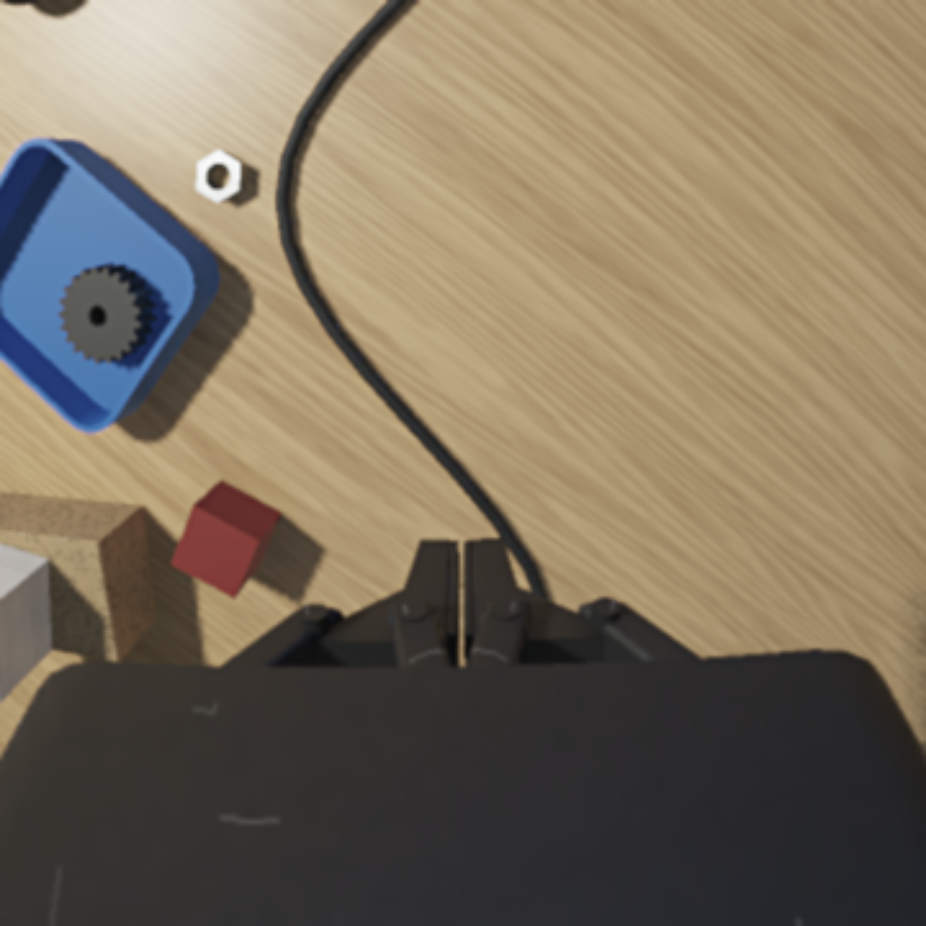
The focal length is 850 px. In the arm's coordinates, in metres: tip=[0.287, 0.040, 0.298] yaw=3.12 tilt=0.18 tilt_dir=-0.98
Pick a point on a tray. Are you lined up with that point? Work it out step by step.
Tray: at (52, 245)
Spot straight below the gripper: (522, 342)
Error right in the image ≈ -0.219 m
Error up in the image ≈ 0.052 m
Image right, in the arm's axes = (cos(yaw), sin(yaw)) = (cos(3.12), sin(3.12)) = (-1.000, 0.022)
Image up, in the arm's axes = (-sin(yaw), cos(yaw)) = (-0.022, -1.000)
Move = error right × image right + error up × image up = -0.219 × (-1.000, 0.022) + 0.052 × (-0.022, -1.000) = (0.218, -0.057) m
Goal = tip + move = (0.287, 0.040) + (0.218, -0.057) = (0.505, -0.017) m
Length of the move = √(0.218² + (-0.057)²) = 0.225 m
Lined up (within 0.02 m)? 0.225 ≥ 0.02, so no
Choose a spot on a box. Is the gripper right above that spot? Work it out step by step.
Box: at (81, 564)
Spot straight below the gripper: (522, 342)
Error right in the image ≈ -0.199 m
Error up in the image ≈ -0.089 m
Image right, in the arm's axes = (cos(yaw), sin(yaw)) = (cos(3.12), sin(3.12)) = (-1.000, 0.022)
Image up, in the arm's axes = (-sin(yaw), cos(yaw)) = (-0.022, -1.000)
Move = error right × image right + error up × image up = -0.199 × (-1.000, 0.022) + (-0.089) × (-0.022, -1.000) = (0.201, 0.085) m
Goal = tip + move = (0.287, 0.040) + (0.201, 0.085) = (0.488, 0.125) m
Length of the move = √(0.201² + 0.085²) = 0.218 m
Lined up (within 0.02 m)? 0.218 ≥ 0.02, so no
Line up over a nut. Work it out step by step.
Nut: at (209, 171)
Spot straight below the gripper: (522, 342)
Error right in the image ≈ -0.133 m
Error up in the image ≈ 0.078 m
Image right, in the arm's axes = (cos(yaw), sin(yaw)) = (cos(3.12), sin(3.12)) = (-1.000, 0.022)
Image up, in the arm's axes = (-sin(yaw), cos(yaw)) = (-0.022, -1.000)
Move = error right × image right + error up × image up = -0.133 × (-1.000, 0.022) + 0.078 × (-0.022, -1.000) = (0.131, -0.081) m
Goal = tip + move = (0.287, 0.040) + (0.131, -0.081) = (0.418, -0.041) m
Length of the move = √(0.131² + (-0.081)²) = 0.154 m
Lined up before the move (within 0.02 m)? 0.154 ≥ 0.02, so no
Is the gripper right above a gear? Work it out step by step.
Gear: at (93, 312)
Spot straight below the gripper: (522, 342)
Error right in the image ≈ -0.191 m
Error up in the image ≈ 0.021 m
Image right, in the arm's axes = (cos(yaw), sin(yaw)) = (cos(3.12), sin(3.12)) = (-1.000, 0.022)
Image up, in the arm's axes = (-sin(yaw), cos(yaw)) = (-0.022, -1.000)
Move = error right × image right + error up × image up = -0.191 × (-1.000, 0.022) + 0.021 × (-0.022, -1.000) = (0.191, -0.025) m
Goal = tip + move = (0.287, 0.040) + (0.191, -0.025) = (0.478, 0.015) m
Length of the move = √(0.191² + (-0.025)²) = 0.193 m
Lined up (within 0.02 m)? 0.193 ≥ 0.02, so no
